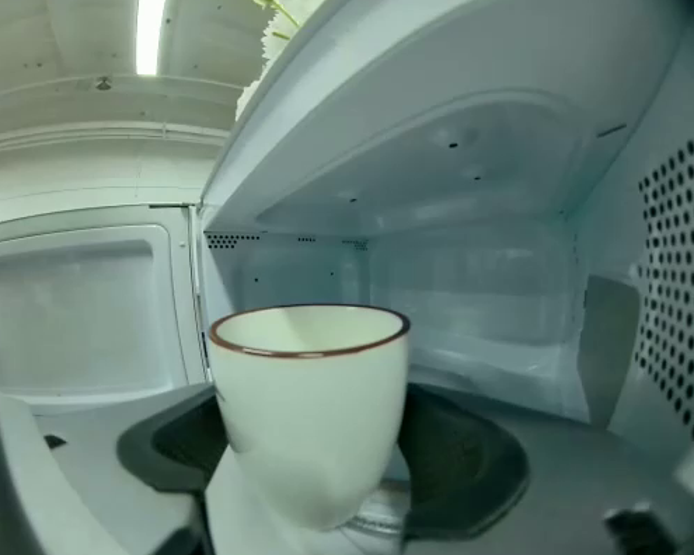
Measured from the camera, is the point at [129, 384] farther than the cream cup located at [310, 402]?

yes

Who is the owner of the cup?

The photo cannot show that.

Please report the distance between the lens and the point at [356, 236]. Give it in centimeters. Just the number.

32.7

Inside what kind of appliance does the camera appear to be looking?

The camera appears to be looking into an open microwave oven.

How far would I have to move to get from the cream cup located at [310, 402] to the point at [219, 126] in a straight line in centimeters? Just the number.

341.5

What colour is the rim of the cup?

The rim of the cup is brown.

By how much does the camera's distance to the point at [219, 126] exceed its distance to the point at [135, 373] in centimeters? Just the number.

204.3

